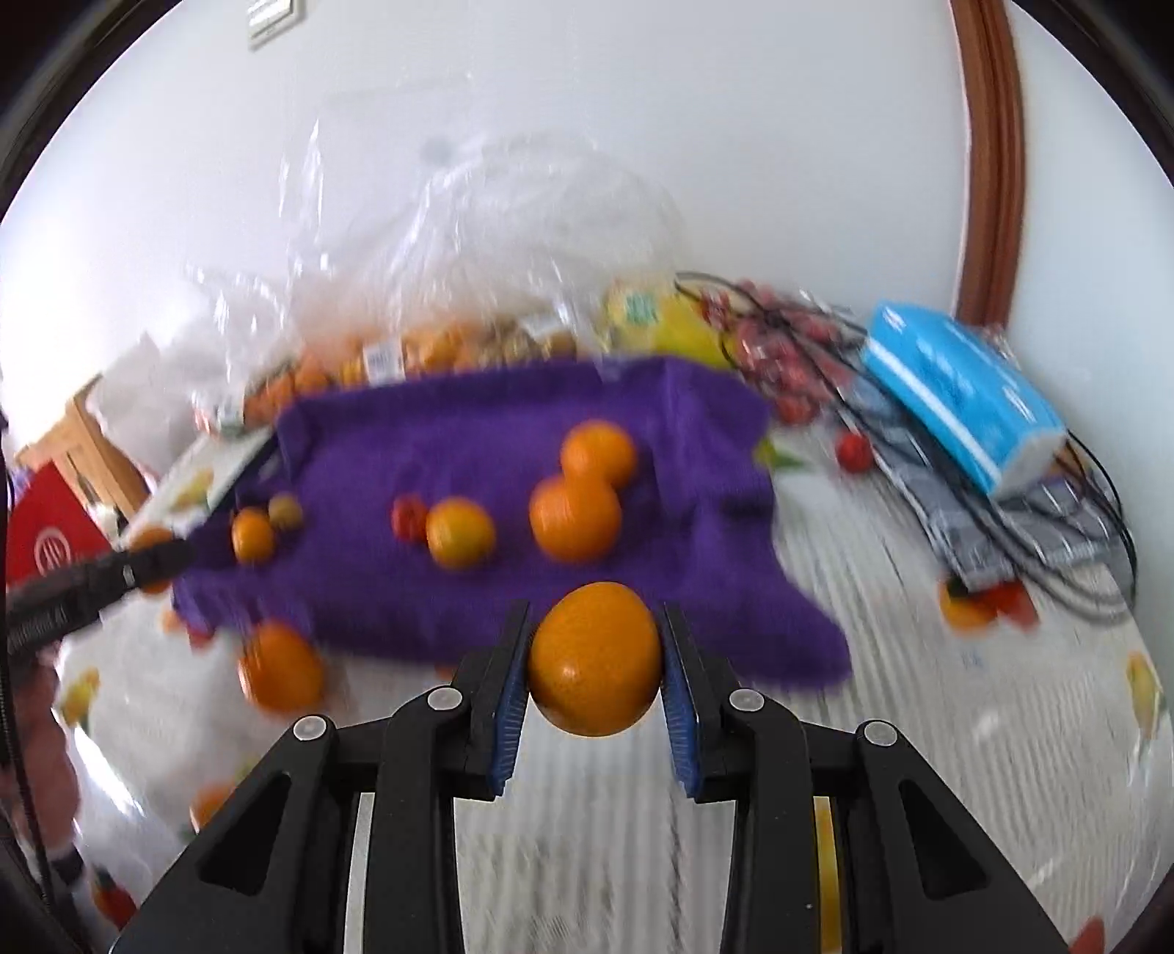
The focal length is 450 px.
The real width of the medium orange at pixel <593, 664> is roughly 0.029m.
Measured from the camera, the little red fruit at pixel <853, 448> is 0.247m away.
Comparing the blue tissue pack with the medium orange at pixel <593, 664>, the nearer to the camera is the medium orange.
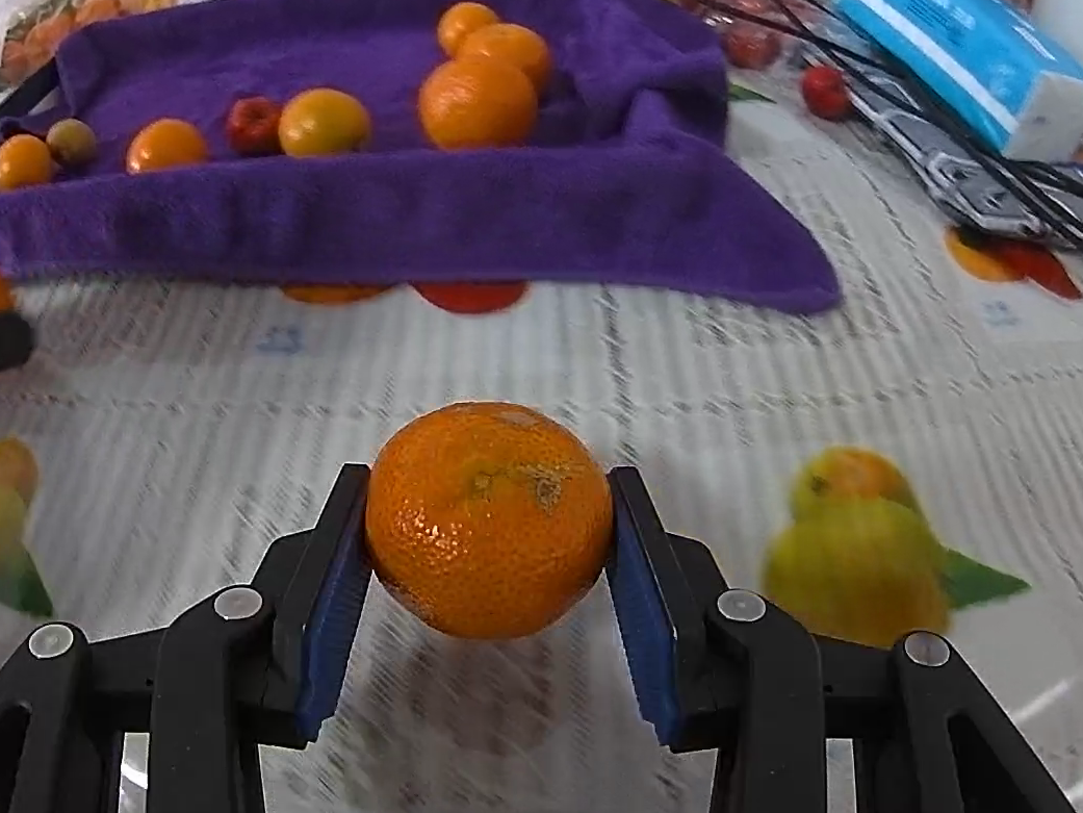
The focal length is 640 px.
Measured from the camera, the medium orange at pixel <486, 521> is 0.091m away.
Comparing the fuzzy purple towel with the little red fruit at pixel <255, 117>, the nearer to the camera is the fuzzy purple towel.
